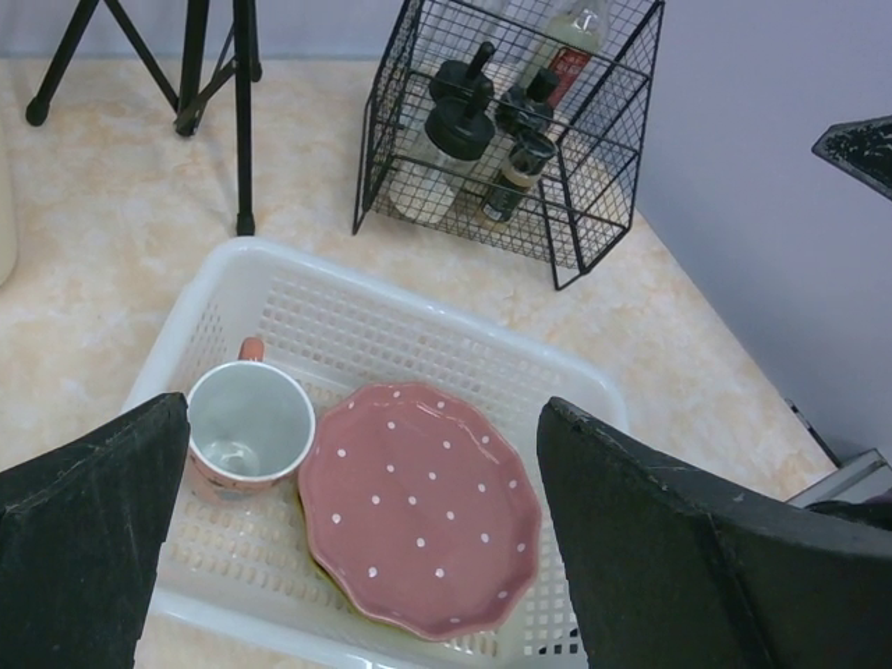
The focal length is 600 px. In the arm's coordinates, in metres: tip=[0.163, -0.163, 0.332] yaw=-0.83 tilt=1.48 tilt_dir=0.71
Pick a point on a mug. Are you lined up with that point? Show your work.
Mug: pixel (244, 429)
Where the gripper would land, going straight down: (214, 623)
Offset right in the image ≈ 0.003 m
Offset up in the image ≈ 0.132 m
Image right, in the arm's axes = (cos(yaw), sin(yaw)) = (cos(-0.83), sin(-0.83)) = (0.675, -0.738)
Image up, in the arm's axes = (-sin(yaw), cos(yaw)) = (0.738, 0.675)
Move = offset right × image right + offset up × image up = 0.003 × (0.675, -0.738) + 0.132 × (0.738, 0.675) = (0.099, 0.087) m
Goal = tip + move = (0.163, -0.163) + (0.099, 0.087) = (0.262, -0.076) m
Length of the move = √(0.099² + 0.087²) = 0.132 m
Lined up (within 0.02 m)? 0.132 ≥ 0.02, so no
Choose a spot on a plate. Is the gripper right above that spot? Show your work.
Plate: pixel (418, 509)
Where the gripper would land, going straight down: (214, 623)
Offset right in the image ≈ 0.139 m
Offset up in the image ≈ 0.081 m
Image right, in the arm's axes = (cos(yaw), sin(yaw)) = (cos(-0.83), sin(-0.83)) = (0.675, -0.738)
Image up, in the arm's axes = (-sin(yaw), cos(yaw)) = (0.738, 0.675)
Move = offset right × image right + offset up × image up = 0.139 × (0.675, -0.738) + 0.081 × (0.738, 0.675) = (0.154, -0.048) m
Goal = tip + move = (0.163, -0.163) + (0.154, -0.048) = (0.317, -0.211) m
Length of the move = √(0.154² + (-0.048)²) = 0.161 m
Lined up (within 0.02 m)? 0.161 ≥ 0.02, so no
